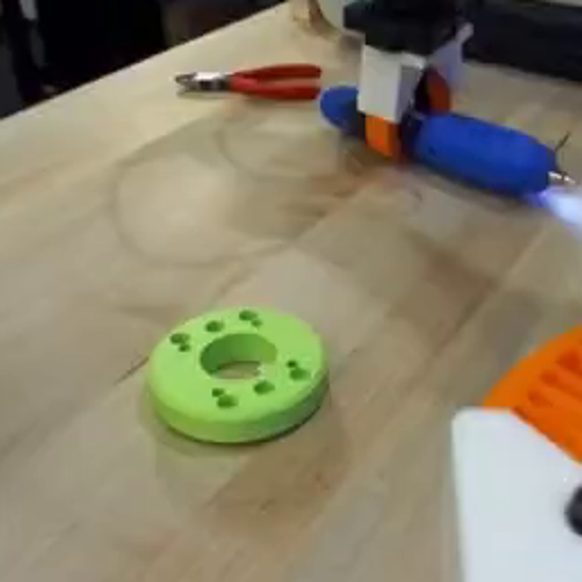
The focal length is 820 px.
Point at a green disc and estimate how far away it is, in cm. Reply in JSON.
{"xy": [235, 364], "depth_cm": 43.2}
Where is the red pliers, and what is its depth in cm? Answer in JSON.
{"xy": [251, 82], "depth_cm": 74.8}
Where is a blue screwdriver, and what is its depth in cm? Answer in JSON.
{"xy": [481, 152], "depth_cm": 59.1}
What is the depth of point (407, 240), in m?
0.55
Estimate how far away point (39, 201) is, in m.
0.57
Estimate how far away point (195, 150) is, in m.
0.65
